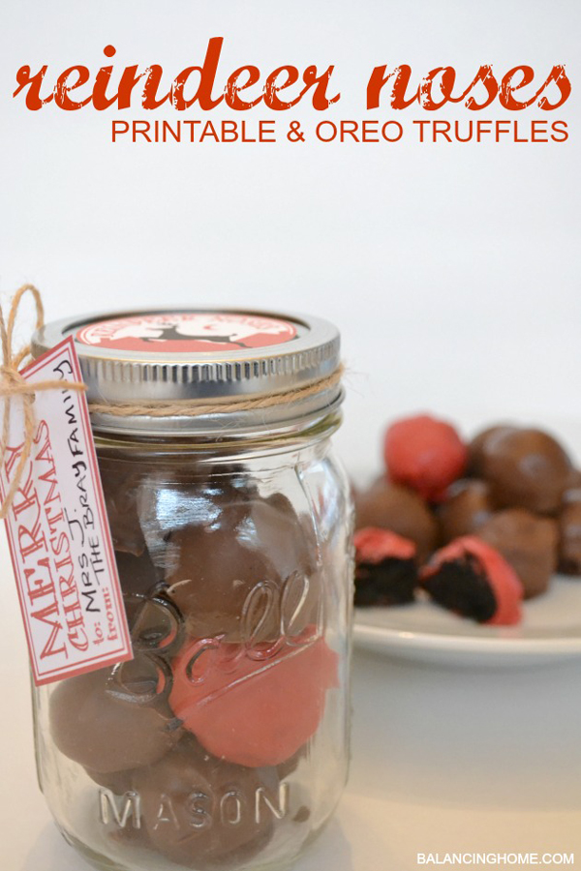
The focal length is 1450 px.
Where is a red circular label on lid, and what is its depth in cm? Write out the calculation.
Position in the image: (187, 333)
Edges: (76, 335), (295, 329)
Apparent size = √((295 - 76)² + (335 - 329)²) = 219 px
True size ≈ 5.5 cm
Distance = focal length · true size / apparent size = 1450 · 5.5 / 219 = 36.4 cm
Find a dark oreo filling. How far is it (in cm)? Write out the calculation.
Position in the image: (463, 588)
Edges: (438, 569), (494, 612)
Apparent size = √((494 - 438)² + (612 - 569)²) = 71 px
True size ≈ 2.3 cm
Distance = focal length · true size / apparent size = 1450 · 2.3 / 71 = 47.0 cm
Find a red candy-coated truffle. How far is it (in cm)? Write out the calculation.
Position in the image: (253, 696)
Edges: (171, 705), (336, 684)
Apparent size = √((336 - 171)² + (705 - 684)²) = 166 px
True size ≈ 3.9 cm
Distance = focal length · true size / apparent size = 1450 · 3.9 / 166 = 34.1 cm
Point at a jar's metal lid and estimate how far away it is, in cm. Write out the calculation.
Position in the image: (200, 366)
Edges: (32, 351), (337, 369)
Apparent size = √((337 - 32)² + (369 - 351)²) = 306 px
True size ≈ 7.1 cm
Distance = focal length · true size / apparent size = 1450 · 7.1 / 306 = 33.6 cm
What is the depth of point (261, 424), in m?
0.337
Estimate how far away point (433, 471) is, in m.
0.537
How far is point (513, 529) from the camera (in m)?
0.493
